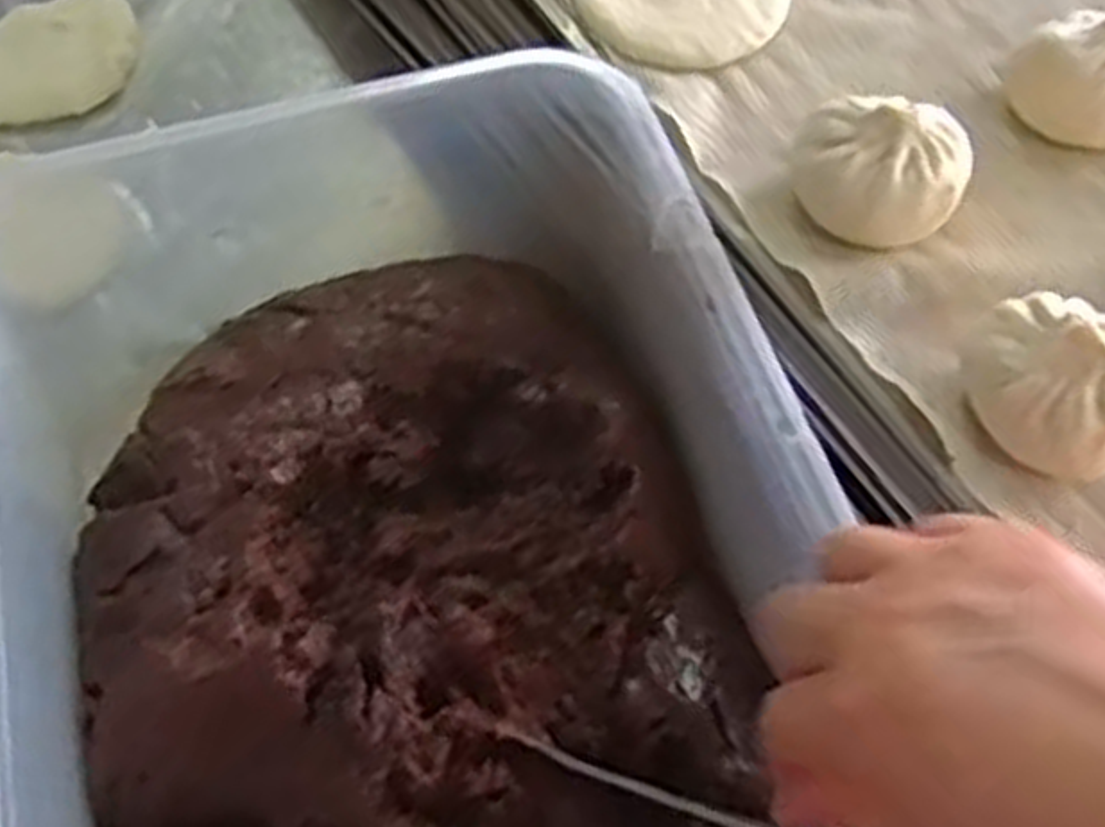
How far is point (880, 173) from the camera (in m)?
0.478
